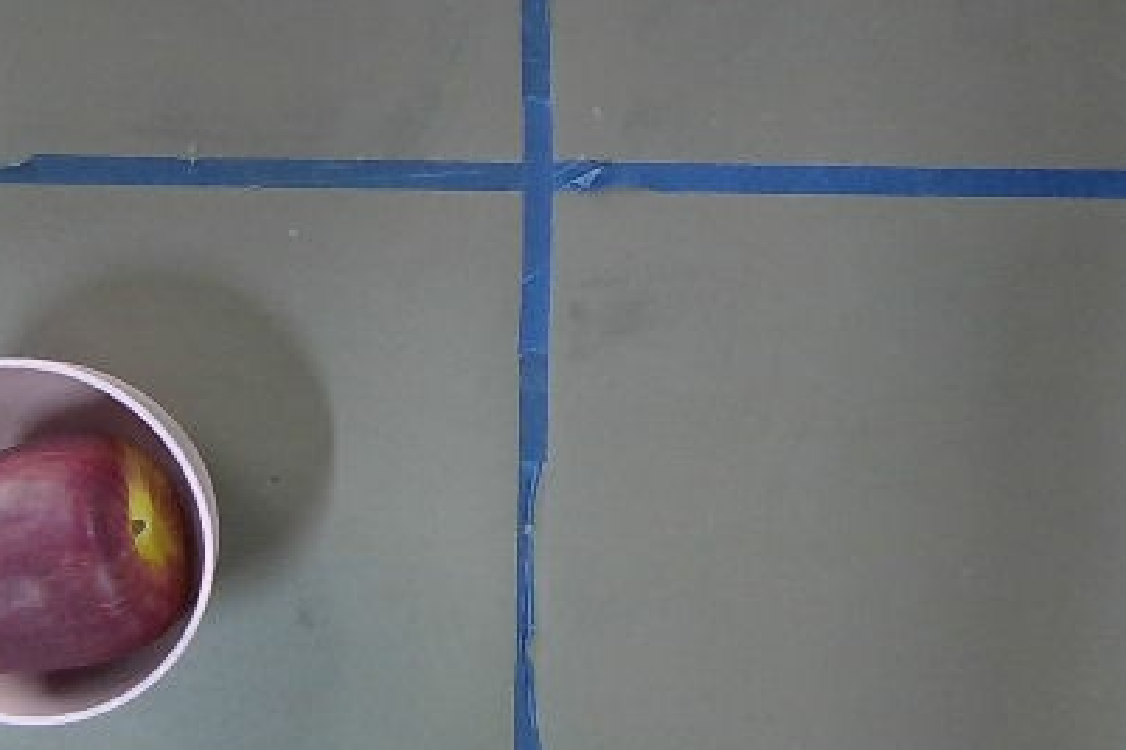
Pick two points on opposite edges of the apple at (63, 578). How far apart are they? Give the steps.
Real size ≈ 7.4 cm
Opposite edges: (9, 451), (103, 670)
Size in the image = √((103 − 9)² + (670 − 451)²) = 238 px
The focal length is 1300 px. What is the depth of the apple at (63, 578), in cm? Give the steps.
Distance = focal length × real size / size in the image = 1300 × 7.4 / 238 = 40.4 cm
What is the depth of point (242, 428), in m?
0.458
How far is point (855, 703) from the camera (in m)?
0.477
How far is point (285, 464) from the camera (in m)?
0.460
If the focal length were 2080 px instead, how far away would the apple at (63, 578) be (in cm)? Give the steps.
Distance = focal length × real size / size in the image = 2080 × 7.4 / 238 = 64.7 cm
